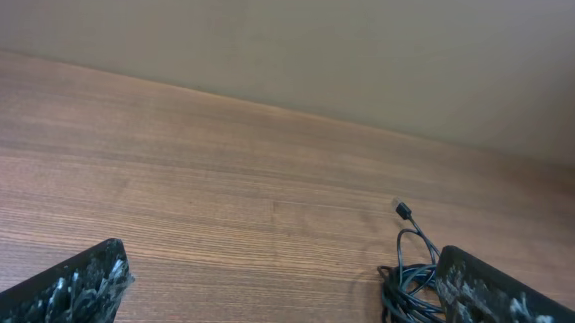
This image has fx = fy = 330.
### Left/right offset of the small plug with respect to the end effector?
6.0in to the right

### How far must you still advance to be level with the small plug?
About 10.7in

